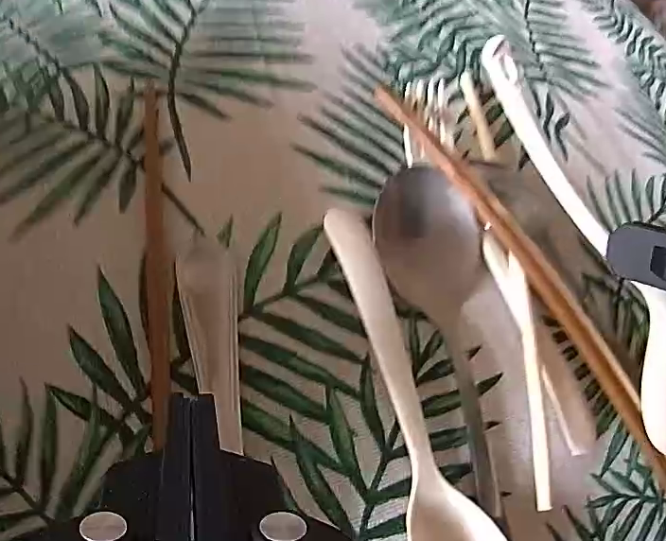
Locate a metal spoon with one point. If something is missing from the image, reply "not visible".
(426, 239)
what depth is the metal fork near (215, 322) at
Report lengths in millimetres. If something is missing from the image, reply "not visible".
The camera sees the metal fork near (215, 322) at a depth of 173 millimeters.
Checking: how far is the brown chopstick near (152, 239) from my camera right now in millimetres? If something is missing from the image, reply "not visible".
From where the picture was taken, the brown chopstick near (152, 239) is about 180 millimeters away.
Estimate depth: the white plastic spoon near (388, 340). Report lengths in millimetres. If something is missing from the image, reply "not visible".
The white plastic spoon near (388, 340) has a depth from the camera of 181 millimeters.
